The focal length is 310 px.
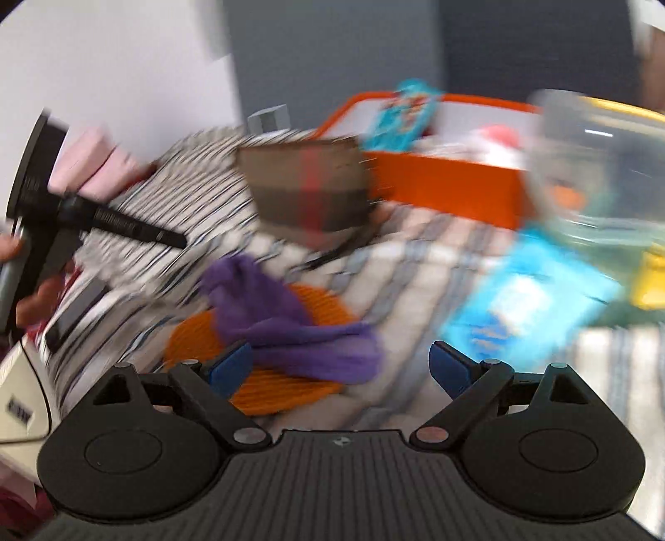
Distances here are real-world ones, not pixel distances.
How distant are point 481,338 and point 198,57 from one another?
1.001 meters

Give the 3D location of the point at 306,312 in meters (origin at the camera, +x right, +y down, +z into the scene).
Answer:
(-0.031, 0.039, 0.288)

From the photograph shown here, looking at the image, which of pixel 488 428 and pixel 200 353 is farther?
pixel 200 353

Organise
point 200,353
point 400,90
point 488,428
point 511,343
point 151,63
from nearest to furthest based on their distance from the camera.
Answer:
1. point 488,428
2. point 511,343
3. point 200,353
4. point 400,90
5. point 151,63

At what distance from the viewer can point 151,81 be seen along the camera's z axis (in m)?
0.811

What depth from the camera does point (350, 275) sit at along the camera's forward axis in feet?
1.086

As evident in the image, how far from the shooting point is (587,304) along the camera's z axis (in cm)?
15.0

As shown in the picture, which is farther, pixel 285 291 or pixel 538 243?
pixel 285 291

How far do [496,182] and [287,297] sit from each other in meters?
0.248

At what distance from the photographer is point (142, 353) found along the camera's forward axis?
0.257 metres

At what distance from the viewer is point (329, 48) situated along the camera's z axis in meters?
0.522

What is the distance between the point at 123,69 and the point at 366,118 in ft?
3.412

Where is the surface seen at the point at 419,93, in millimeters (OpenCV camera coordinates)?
(114, -252, 387)

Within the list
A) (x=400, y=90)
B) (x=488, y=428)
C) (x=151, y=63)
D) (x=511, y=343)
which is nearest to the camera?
(x=488, y=428)

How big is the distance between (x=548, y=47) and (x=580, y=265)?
411 mm

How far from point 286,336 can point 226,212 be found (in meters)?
0.358

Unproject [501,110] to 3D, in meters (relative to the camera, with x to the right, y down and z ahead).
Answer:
(0.228, -0.226, 0.357)

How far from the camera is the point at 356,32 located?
0.477m

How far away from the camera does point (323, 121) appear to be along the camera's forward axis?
62.6cm

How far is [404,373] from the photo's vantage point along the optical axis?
22.5cm

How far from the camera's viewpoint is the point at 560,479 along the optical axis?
36 millimetres

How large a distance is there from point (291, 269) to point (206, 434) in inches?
12.03

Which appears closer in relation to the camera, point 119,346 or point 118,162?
point 119,346
